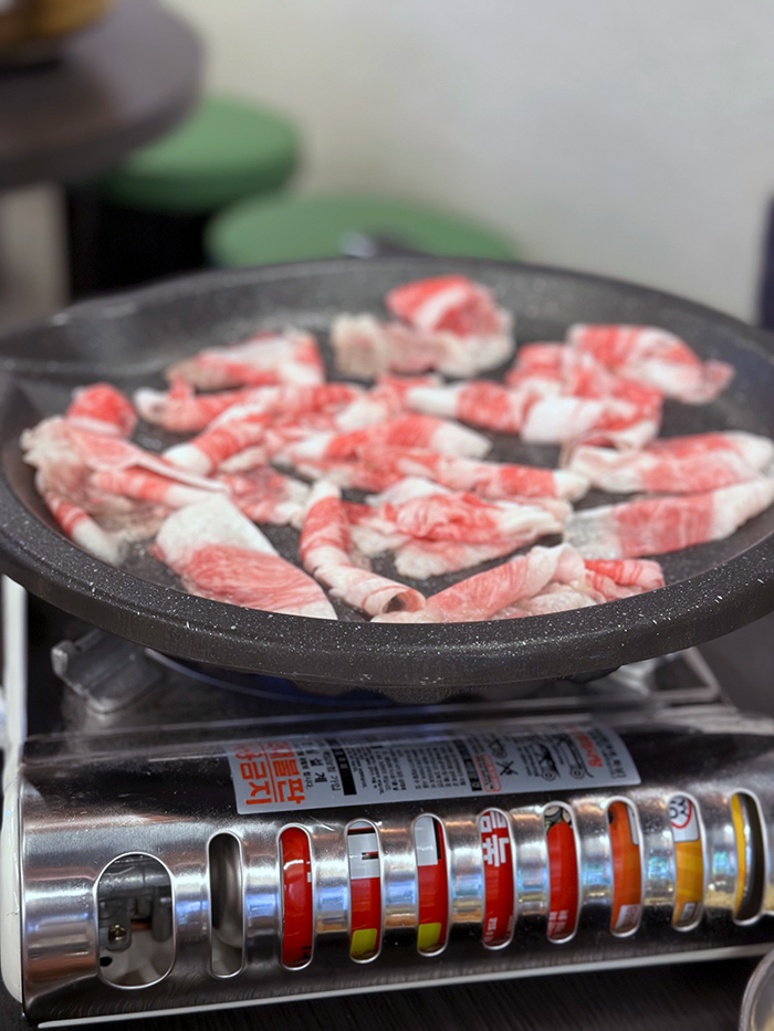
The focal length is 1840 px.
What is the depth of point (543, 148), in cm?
130.3
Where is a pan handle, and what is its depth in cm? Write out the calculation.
Pixel: (376, 245)
Edge pixels: (338, 242), (427, 252)
Span in pixels = √((427 − 338)² + (252 − 242)²) = 90 px
True span ≈ 4.8 cm
Distance = focal length × true span ÷ span in pixels = 1840 × 4.8 ÷ 90 = 98.1 cm
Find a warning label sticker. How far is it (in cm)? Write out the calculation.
Pixel: (422, 766)
Edge pixels: (233, 776), (628, 756)
Span in pixels = √((628 − 233)² + (776 − 756)²) = 396 px
True span ≈ 13.8 cm
Distance = focal length × true span ÷ span in pixels = 1840 × 13.8 ÷ 396 = 64.1 cm
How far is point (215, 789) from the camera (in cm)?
62.7
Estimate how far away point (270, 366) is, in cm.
79.9
